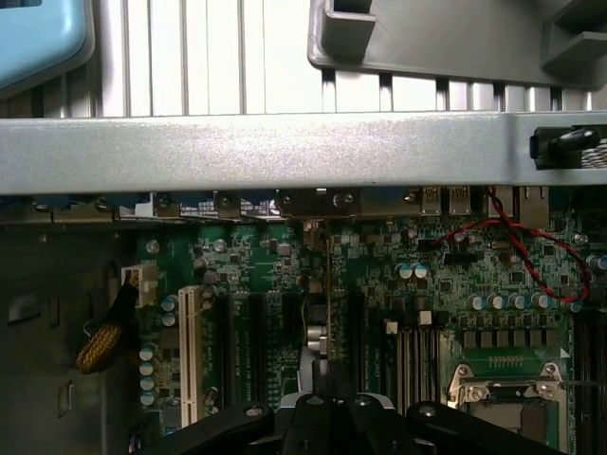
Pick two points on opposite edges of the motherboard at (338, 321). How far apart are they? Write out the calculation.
Real span ≈ 28.2 cm
Endpoints: (139, 321), (589, 321)
Span in the image = 589 - 139 = 450 px
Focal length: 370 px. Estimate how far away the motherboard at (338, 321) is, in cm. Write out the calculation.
Distance = focal length × real span / span in the image = 370 × 28.2 / 450 = 23.2 cm
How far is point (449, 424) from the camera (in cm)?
9.8
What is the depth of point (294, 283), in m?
0.233
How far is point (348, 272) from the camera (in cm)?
23.4
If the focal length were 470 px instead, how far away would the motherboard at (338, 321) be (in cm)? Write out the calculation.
Distance = focal length × real span / span in the image = 470 × 28.2 / 450 = 29.5 cm
